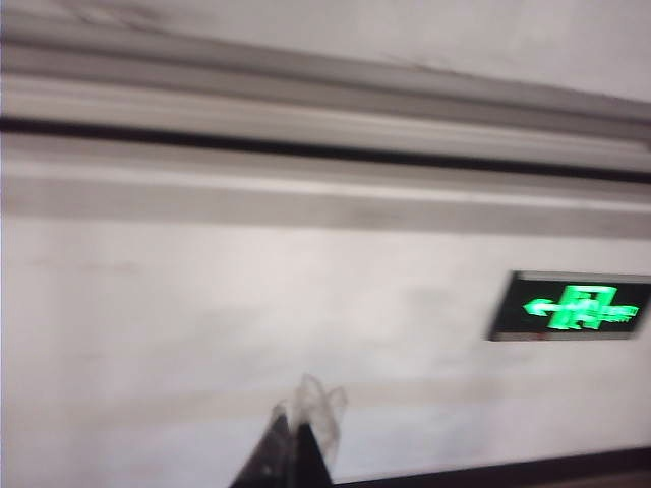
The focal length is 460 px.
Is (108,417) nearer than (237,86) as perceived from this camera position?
No

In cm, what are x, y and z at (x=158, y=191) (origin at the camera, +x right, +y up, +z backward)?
(-23.0, 7.0, -60.4)

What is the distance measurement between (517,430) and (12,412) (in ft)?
3.238

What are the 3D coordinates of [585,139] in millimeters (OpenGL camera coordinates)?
(215, 91, -398)

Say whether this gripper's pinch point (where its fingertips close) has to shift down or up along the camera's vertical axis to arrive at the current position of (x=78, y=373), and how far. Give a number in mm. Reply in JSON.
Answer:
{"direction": "down", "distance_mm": 151}

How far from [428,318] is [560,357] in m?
0.354

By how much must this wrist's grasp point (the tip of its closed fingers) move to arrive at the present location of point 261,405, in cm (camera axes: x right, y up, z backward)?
(-11.7, -24.2, -71.6)

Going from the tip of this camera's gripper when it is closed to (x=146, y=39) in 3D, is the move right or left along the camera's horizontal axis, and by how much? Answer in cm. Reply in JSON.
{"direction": "left", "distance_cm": 11.1}

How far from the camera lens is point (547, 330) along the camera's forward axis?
0.942 meters

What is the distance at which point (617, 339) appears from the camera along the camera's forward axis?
1.008 metres

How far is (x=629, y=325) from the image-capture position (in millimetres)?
998

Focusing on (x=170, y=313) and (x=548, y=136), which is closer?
(x=548, y=136)

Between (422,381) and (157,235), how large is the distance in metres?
0.577

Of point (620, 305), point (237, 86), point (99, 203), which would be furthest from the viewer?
point (620, 305)

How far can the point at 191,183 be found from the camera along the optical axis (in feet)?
2.011

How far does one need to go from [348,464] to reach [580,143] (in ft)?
2.630

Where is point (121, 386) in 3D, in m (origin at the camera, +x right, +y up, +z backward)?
(-0.325, -0.217, -0.709)

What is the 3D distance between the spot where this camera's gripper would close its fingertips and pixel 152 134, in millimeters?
270

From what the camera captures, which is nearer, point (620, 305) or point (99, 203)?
point (99, 203)

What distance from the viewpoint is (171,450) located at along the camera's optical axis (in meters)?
0.795

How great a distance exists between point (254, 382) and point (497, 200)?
0.513 meters

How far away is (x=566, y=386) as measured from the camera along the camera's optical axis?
1.035 meters

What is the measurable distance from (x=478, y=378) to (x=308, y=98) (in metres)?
0.795

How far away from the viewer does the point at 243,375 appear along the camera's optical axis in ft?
2.533

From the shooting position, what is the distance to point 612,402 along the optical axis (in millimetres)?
1107

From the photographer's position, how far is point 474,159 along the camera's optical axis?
379mm

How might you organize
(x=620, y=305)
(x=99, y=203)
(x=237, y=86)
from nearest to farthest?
(x=237, y=86), (x=99, y=203), (x=620, y=305)
